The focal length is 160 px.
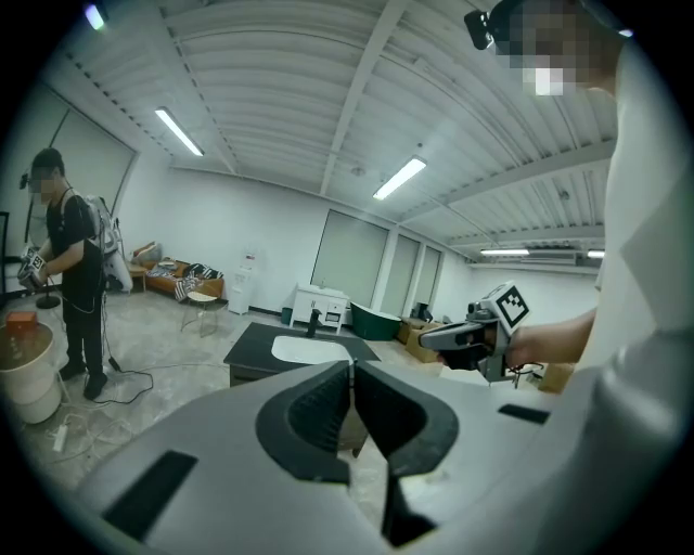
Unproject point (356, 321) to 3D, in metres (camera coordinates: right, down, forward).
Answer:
(0.094, 0.950, 3.450)

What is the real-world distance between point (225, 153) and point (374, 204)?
3166mm

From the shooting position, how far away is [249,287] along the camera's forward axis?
2.954m

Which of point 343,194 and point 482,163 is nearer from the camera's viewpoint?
point 482,163

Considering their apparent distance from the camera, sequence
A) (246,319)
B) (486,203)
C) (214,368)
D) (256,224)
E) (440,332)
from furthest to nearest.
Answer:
(256,224) → (246,319) → (486,203) → (214,368) → (440,332)

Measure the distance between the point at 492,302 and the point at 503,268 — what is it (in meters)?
5.432

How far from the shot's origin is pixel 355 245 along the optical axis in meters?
3.805

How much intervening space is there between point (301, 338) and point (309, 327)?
0.367 ft

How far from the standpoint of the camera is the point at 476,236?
338.1cm

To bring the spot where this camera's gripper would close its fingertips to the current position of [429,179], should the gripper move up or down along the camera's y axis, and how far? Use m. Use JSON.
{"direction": "up", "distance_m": 1.561}

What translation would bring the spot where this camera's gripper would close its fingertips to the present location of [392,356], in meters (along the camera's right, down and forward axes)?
(0.717, 1.374, 2.642)

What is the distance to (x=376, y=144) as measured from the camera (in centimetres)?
177.3

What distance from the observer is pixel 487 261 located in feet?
13.992

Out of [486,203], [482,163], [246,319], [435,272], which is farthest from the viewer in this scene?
[435,272]

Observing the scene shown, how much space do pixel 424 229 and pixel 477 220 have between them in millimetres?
1411

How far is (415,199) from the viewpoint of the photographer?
2.912m

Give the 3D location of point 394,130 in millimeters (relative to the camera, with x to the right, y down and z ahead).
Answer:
(485, -1690, 1476)

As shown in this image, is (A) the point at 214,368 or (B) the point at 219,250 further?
(B) the point at 219,250

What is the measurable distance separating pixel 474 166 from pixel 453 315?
14.593 ft

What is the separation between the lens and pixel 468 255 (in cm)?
450.6

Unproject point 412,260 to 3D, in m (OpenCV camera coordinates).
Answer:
(1.653, -0.455, 4.295)

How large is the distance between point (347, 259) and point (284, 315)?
1.846 meters

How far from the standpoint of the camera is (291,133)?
1.788m

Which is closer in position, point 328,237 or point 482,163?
point 482,163

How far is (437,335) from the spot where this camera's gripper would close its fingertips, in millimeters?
192

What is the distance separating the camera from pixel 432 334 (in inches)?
9.94

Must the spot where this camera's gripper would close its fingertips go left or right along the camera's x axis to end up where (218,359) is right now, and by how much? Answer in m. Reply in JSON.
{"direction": "left", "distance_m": 1.467}
